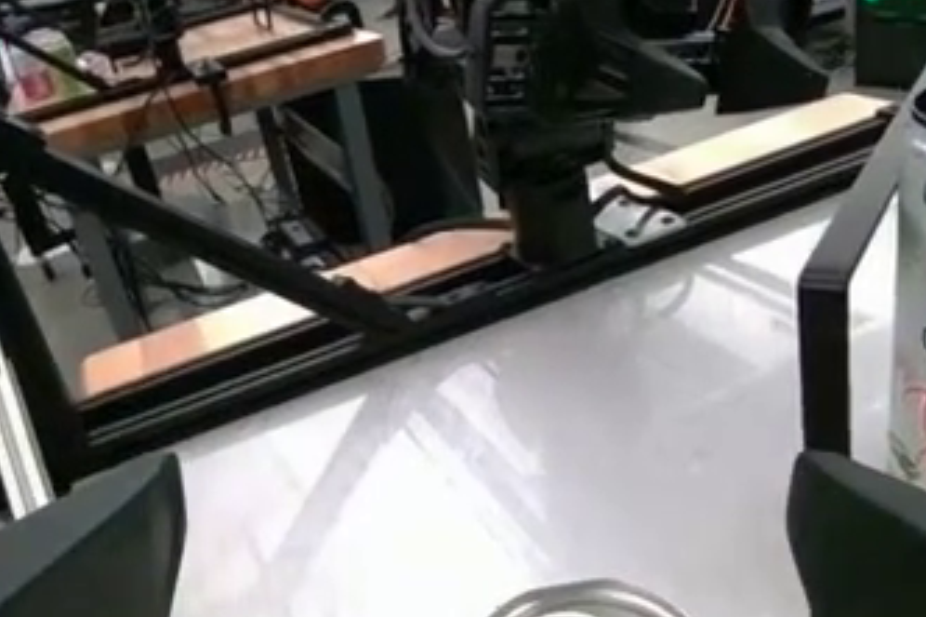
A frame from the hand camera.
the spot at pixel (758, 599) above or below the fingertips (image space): below
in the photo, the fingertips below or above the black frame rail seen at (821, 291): below
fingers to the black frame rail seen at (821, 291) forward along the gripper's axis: 9.8 centimetres
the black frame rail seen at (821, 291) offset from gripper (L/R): right: 8.2 centimetres
